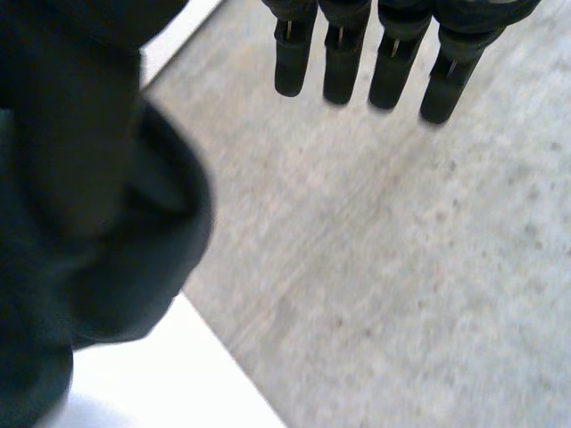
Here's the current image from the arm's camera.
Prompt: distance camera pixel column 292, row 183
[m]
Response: 0.597 m from the camera.

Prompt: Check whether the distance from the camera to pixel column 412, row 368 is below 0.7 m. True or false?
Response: True

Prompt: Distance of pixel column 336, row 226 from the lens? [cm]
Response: Roughly 54.2 cm from the viewpoint.

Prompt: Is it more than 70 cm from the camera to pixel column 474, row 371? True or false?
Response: False

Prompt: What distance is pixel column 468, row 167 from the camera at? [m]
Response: That's 0.486 m.

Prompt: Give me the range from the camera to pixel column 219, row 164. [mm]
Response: About 672 mm from the camera.

